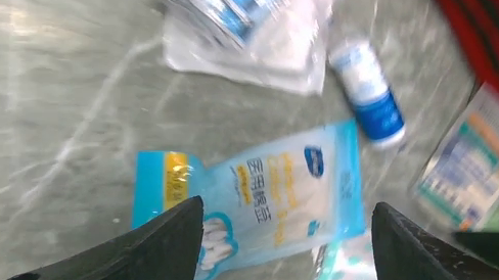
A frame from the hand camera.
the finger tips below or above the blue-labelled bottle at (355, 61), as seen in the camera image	Below
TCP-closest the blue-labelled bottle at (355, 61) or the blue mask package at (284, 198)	The blue mask package
